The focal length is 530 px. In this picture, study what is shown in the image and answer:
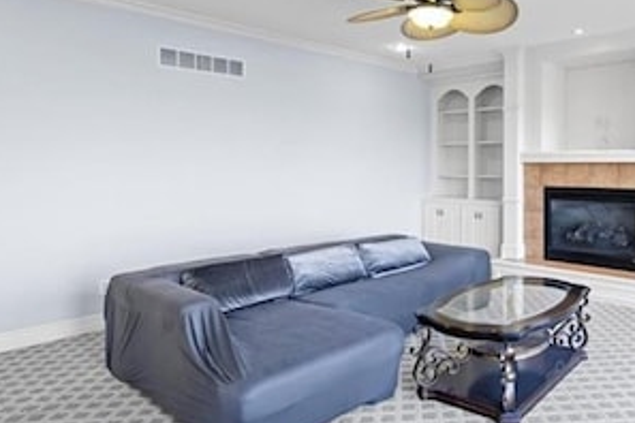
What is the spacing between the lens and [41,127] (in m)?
4.43

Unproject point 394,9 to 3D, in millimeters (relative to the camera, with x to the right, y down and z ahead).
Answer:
(447, -1151, 2863)

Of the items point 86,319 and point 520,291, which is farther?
point 86,319

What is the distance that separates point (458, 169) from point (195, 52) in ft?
11.9

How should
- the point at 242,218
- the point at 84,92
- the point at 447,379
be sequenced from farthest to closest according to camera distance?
the point at 242,218, the point at 84,92, the point at 447,379

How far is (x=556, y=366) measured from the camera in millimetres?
3105

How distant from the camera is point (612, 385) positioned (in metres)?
2.90

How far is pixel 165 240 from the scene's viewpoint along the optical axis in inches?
197

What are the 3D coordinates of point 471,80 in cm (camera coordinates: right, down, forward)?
(196, -167, 626)

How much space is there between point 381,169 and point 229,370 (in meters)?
4.22

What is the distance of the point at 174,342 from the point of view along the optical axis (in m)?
2.89

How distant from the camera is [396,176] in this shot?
6.60m

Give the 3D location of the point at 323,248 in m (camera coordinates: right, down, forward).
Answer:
(0.11, 0.26, 4.12)

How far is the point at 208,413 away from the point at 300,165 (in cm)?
340

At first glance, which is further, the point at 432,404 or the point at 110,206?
the point at 110,206

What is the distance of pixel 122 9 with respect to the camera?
4625 millimetres

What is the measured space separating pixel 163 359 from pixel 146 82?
8.64 feet

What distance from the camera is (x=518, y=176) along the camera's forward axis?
549 centimetres

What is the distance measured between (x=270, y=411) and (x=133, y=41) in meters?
3.41

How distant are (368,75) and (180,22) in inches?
86.7

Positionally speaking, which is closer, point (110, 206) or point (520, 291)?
point (520, 291)

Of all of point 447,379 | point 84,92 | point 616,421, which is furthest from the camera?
point 84,92

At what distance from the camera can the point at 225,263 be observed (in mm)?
3693
